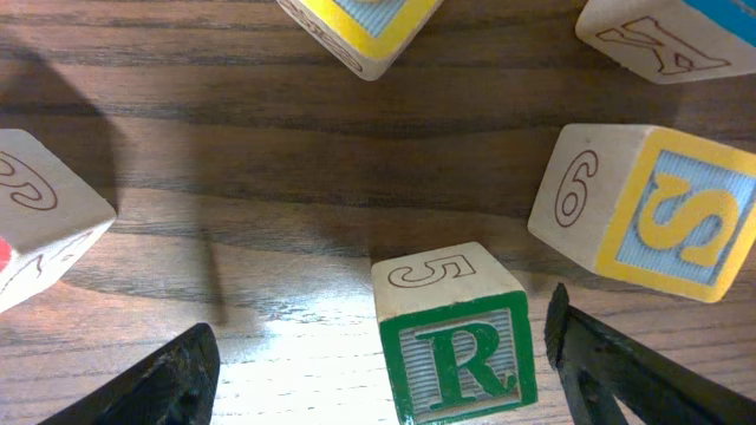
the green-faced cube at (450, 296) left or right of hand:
right
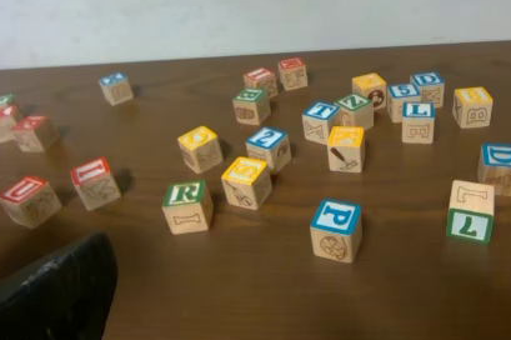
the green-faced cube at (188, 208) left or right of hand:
left
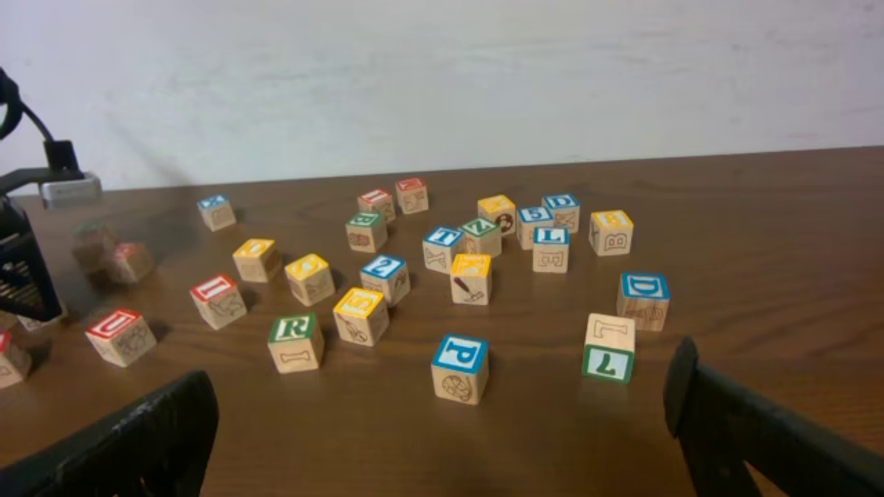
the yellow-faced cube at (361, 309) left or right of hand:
left
